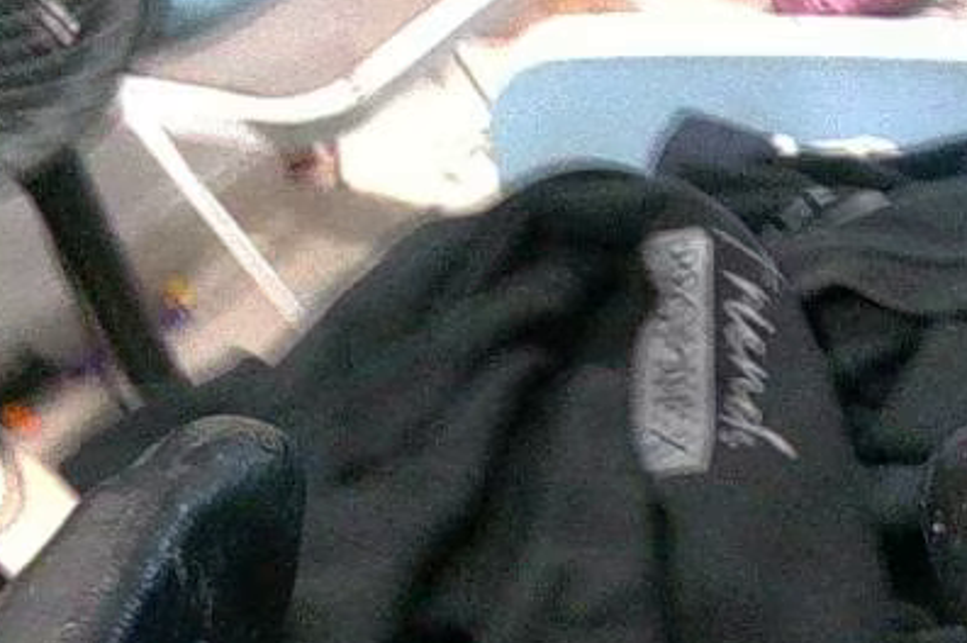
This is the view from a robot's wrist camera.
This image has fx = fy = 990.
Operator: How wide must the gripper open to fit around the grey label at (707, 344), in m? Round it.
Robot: 0.02 metres
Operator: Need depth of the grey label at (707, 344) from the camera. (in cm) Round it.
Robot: 21 centimetres
